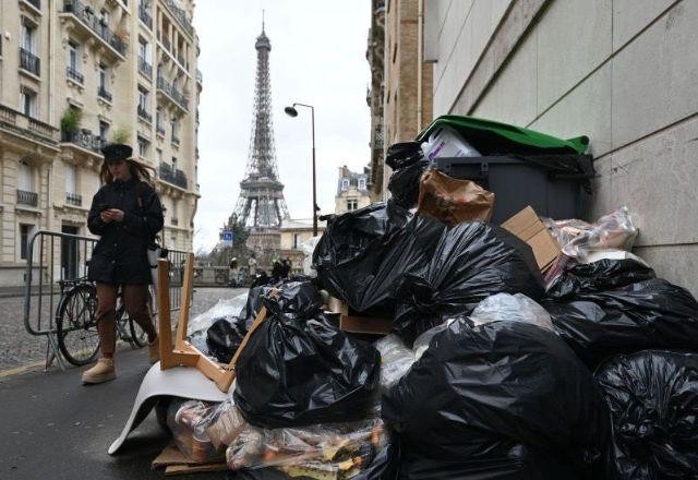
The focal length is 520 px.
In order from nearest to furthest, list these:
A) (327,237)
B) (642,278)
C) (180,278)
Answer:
(642,278) < (327,237) < (180,278)

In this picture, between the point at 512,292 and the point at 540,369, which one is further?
the point at 512,292

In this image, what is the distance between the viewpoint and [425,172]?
3.08 metres

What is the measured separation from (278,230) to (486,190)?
7029cm

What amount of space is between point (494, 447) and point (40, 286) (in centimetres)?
427

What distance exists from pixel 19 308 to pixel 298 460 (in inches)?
423

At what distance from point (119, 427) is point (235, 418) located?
1.14 m

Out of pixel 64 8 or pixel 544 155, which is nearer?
pixel 544 155

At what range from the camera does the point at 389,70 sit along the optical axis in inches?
708

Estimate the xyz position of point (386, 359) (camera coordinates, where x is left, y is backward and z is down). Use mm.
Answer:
(-161, -2242, 512)

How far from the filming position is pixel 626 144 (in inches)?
110

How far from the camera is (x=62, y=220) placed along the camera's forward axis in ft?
77.7

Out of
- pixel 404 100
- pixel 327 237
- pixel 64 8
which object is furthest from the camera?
pixel 64 8

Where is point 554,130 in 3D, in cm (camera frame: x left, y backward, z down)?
(-156, -396, -83)

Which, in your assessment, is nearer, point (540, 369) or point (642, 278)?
point (540, 369)

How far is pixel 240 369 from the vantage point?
2092mm

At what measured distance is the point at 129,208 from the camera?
3861 mm

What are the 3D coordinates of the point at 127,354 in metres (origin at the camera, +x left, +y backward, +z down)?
(2.13, -5.02, 1.09)

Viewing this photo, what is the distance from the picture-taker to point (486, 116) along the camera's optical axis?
623 centimetres

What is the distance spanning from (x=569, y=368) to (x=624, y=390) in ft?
0.92

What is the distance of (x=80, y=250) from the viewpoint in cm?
497

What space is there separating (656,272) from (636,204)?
1.24 ft

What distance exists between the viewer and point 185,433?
2271mm
